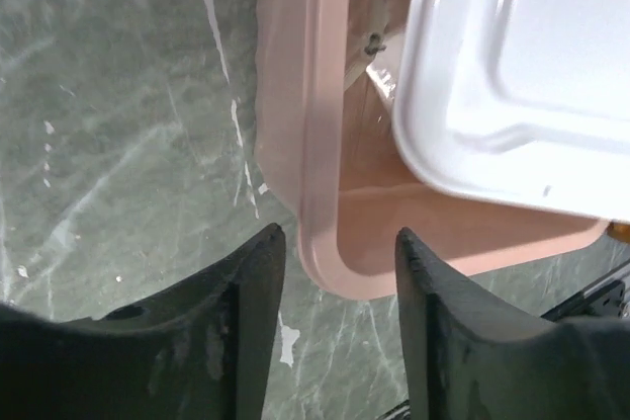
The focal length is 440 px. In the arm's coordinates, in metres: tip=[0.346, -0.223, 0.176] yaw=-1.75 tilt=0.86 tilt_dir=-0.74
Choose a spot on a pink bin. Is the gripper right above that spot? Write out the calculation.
Pink bin: pixel (497, 230)
Where the gripper would land: (316, 218)
Gap right in the picture ≈ 0.118 m
Gap up in the picture ≈ -0.027 m
Picture right, in the arm's axes = (cos(yaw), sin(yaw)) = (cos(-1.75), sin(-1.75)) = (-0.178, -0.984)
Picture up, in the arm's axes = (-sin(yaw), cos(yaw)) = (0.984, -0.178)
Move = gap right * picture right + gap up * picture up = 0.118 * (-0.178, -0.984) + (-0.027) * (0.984, -0.178) = (-0.048, -0.111) m
Target = tip + move = (0.346, -0.223) + (-0.048, -0.111) = (0.298, -0.334) m
Distance to move = sqrt((-0.048)^2 + (-0.111)^2) = 0.121 m
Lined up (within 0.02 m)? 0.121 >= 0.02, so no
